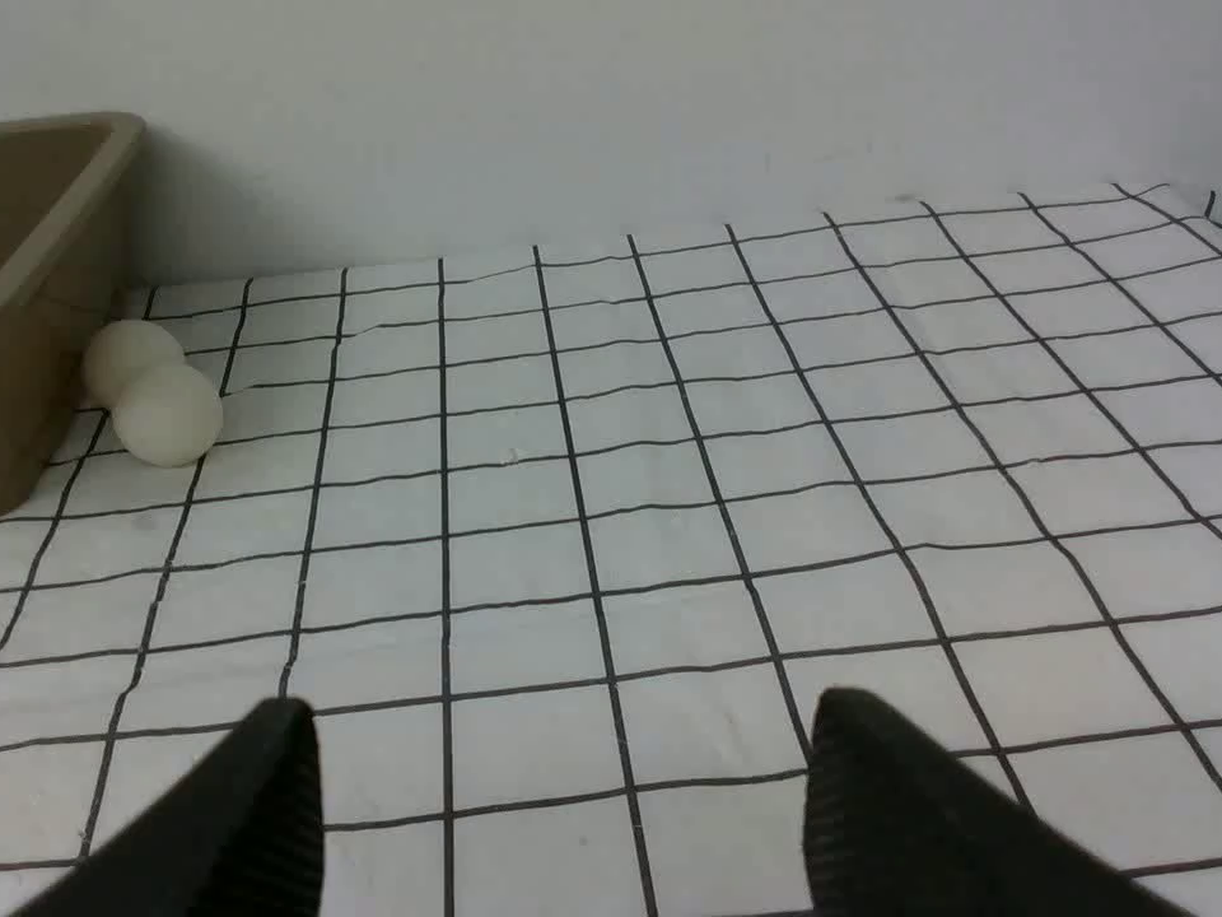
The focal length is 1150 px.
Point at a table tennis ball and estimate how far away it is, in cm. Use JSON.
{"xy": [133, 345], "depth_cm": 47.0}
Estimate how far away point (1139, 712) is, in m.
0.296
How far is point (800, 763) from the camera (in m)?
0.296
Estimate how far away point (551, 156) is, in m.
0.552
